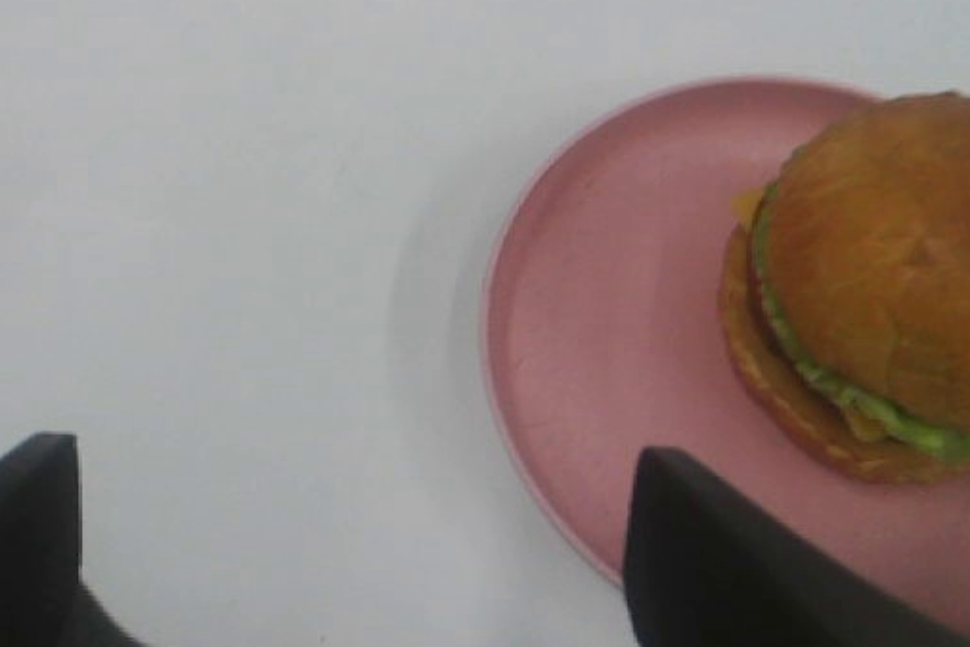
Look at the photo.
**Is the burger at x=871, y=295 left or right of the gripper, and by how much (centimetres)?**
Right by 13.7 cm

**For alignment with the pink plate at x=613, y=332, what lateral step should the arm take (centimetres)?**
Right by 9.4 cm

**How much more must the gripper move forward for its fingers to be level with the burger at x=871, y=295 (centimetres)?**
13.1 cm

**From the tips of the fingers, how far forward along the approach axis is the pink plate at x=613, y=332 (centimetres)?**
21.0 cm

